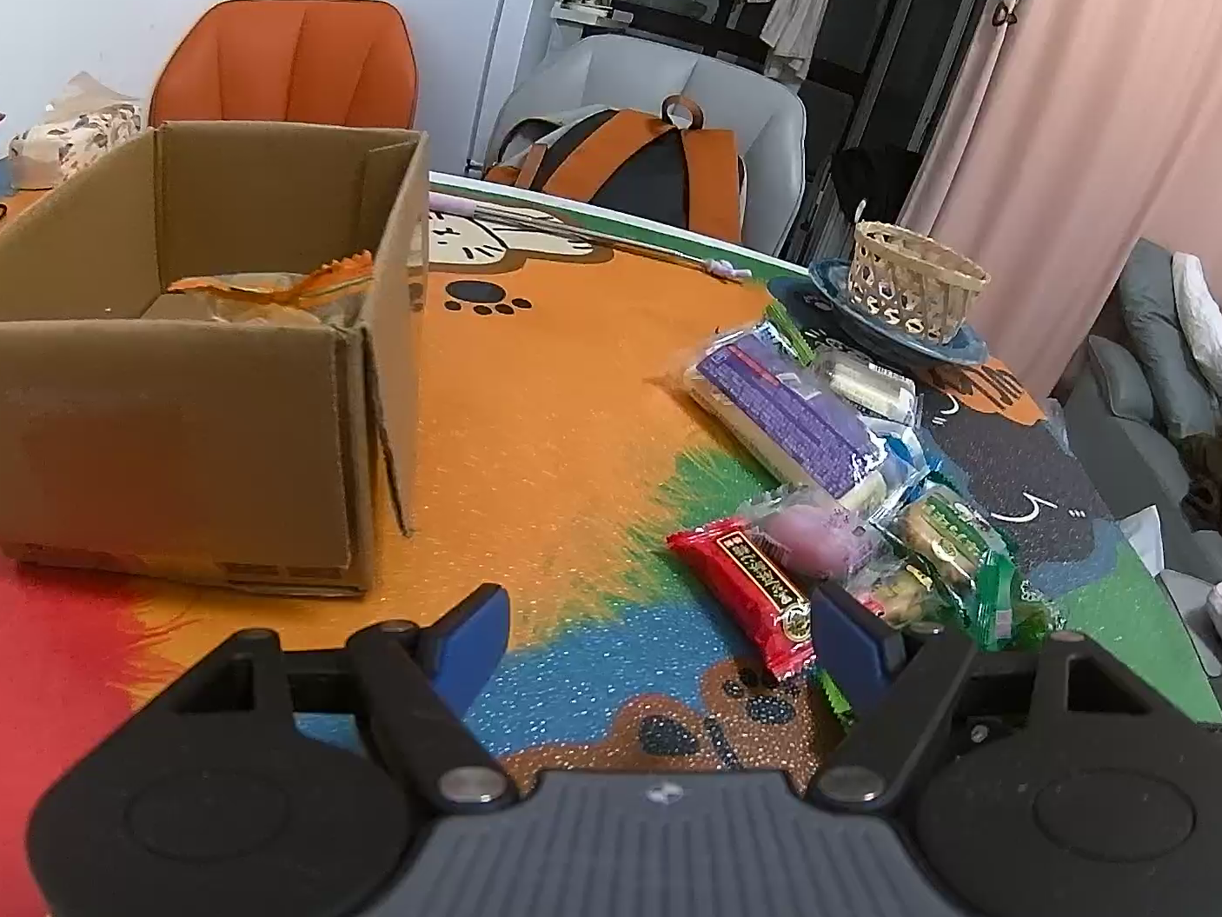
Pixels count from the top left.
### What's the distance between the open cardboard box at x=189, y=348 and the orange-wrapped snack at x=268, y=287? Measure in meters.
0.025 metres

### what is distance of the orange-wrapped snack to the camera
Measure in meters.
0.128 metres

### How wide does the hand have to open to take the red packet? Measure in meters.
0.023 metres

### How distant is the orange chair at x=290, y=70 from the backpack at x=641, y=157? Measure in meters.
0.643 metres

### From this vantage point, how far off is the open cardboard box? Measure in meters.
0.114 metres

